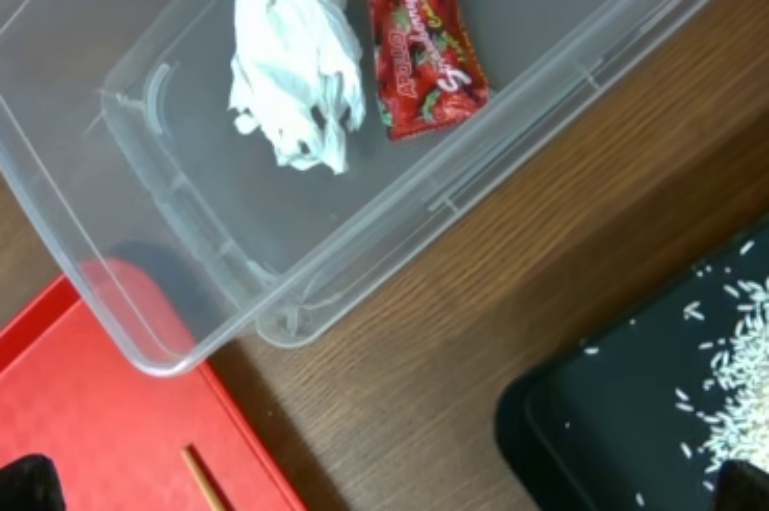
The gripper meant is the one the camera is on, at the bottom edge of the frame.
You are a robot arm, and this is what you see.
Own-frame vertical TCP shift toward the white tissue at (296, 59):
up
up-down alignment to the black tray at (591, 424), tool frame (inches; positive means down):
5.2
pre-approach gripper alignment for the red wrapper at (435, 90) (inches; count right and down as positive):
0.8, -0.3
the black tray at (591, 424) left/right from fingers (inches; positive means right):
3.7
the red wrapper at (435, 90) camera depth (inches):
11.9
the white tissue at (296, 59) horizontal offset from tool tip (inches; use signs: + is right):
-1.7
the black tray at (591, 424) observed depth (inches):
12.0
